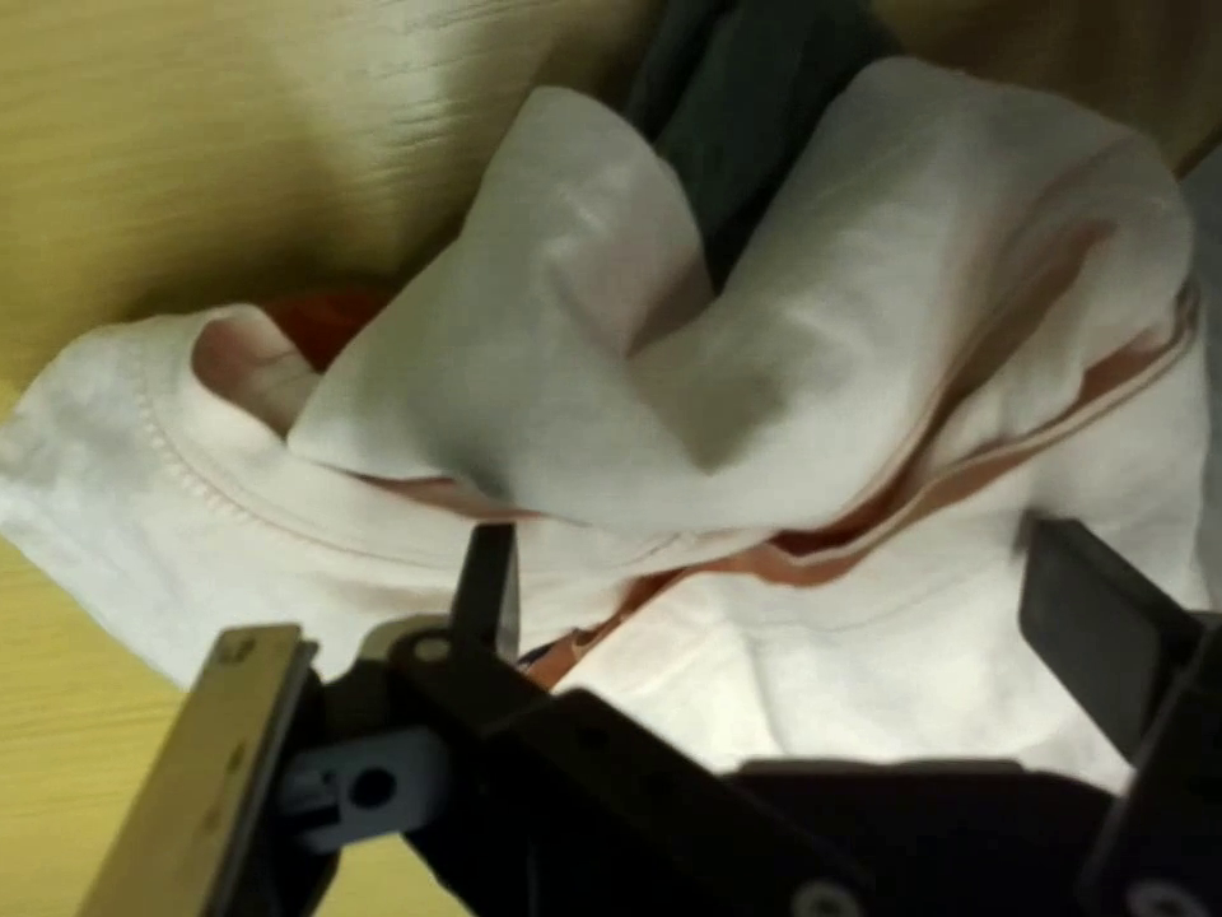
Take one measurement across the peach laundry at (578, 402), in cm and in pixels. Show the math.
Physical size ~ 22.3 cm
Edges: (38, 374), (1209, 435)
Size in the image = sqrt((1209 - 38)**2 + (435 - 374)**2) = 1173 px
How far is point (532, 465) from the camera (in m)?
0.152
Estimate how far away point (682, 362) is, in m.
0.156
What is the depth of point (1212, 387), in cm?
17.1
